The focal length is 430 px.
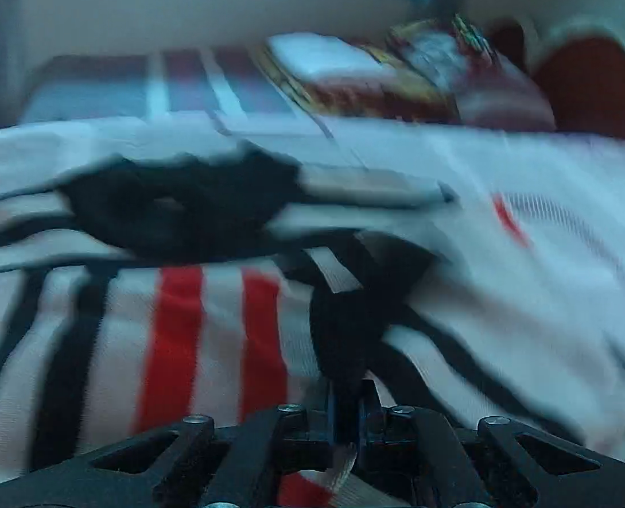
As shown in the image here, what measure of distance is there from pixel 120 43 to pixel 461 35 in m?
1.326

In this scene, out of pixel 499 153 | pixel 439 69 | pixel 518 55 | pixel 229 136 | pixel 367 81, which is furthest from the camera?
pixel 518 55

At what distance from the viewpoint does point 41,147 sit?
0.241 meters

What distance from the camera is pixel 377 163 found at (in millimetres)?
317

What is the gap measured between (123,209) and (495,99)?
1.429 meters

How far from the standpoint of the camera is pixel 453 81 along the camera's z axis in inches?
53.98

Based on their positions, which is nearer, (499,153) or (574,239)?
(574,239)

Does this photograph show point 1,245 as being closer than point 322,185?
Yes

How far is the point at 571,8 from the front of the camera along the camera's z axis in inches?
56.73

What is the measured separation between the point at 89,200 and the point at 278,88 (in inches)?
48.82

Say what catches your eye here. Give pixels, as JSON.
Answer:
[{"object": "small white garment", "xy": [186, 338]}]

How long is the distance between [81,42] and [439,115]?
4.364 ft

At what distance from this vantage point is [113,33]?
1347 mm

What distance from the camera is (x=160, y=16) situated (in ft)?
4.597

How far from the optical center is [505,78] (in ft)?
4.416

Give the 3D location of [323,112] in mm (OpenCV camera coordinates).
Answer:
(28, -399, 1159)

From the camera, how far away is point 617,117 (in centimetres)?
131.6

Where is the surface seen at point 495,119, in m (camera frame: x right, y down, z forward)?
(0.627, -0.481, 1.348)
